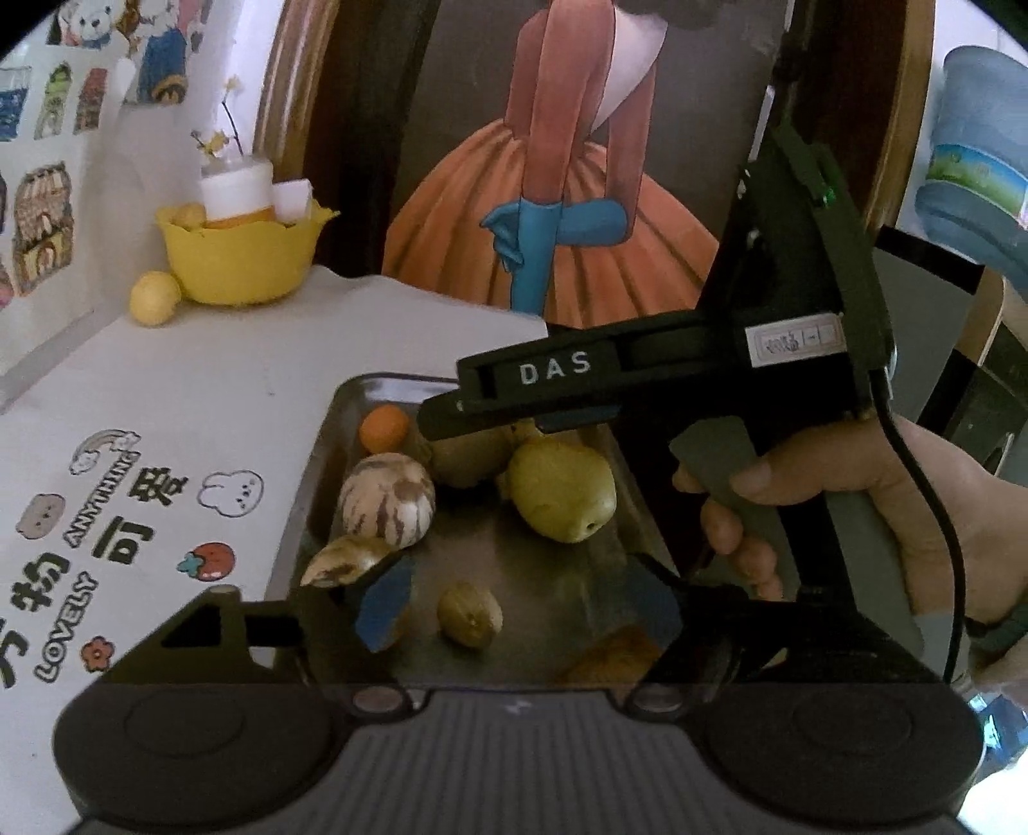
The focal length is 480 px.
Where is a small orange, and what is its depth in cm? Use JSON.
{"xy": [383, 430], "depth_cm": 28.8}
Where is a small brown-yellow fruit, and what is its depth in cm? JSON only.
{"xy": [155, 297], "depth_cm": 34.8}
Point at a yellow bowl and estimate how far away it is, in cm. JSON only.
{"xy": [258, 262], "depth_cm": 39.8}
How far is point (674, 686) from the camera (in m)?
0.060
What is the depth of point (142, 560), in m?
0.181
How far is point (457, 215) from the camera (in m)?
0.743
